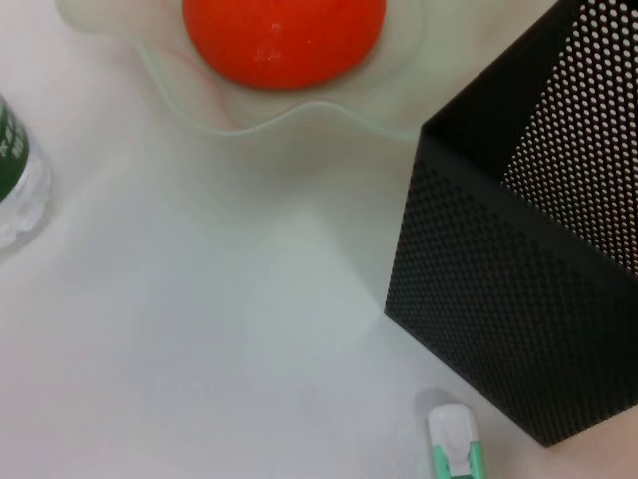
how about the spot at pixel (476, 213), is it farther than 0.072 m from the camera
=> yes
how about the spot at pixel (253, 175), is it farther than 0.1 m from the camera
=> yes
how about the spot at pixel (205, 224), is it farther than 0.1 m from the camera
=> yes
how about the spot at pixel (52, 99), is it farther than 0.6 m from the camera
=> no
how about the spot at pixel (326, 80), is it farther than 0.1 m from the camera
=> yes
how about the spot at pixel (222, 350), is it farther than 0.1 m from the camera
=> yes
